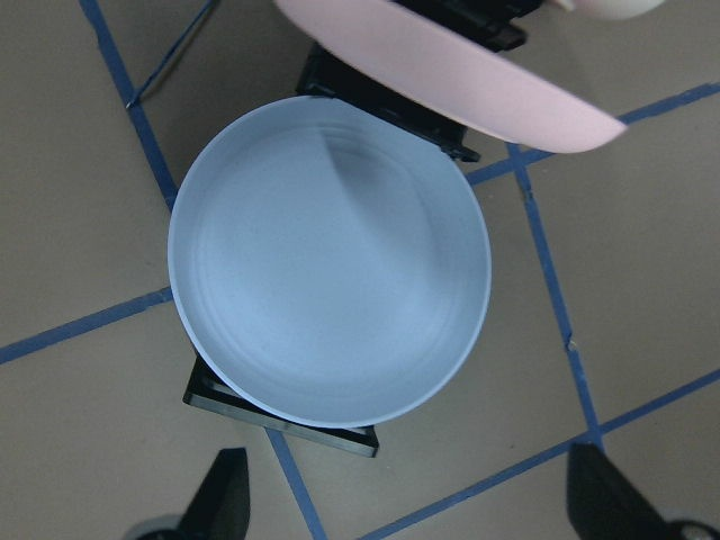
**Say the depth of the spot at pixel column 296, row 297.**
34.4 cm.

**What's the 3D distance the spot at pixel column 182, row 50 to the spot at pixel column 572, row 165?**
27.8 cm.

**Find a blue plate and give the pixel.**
column 325, row 259

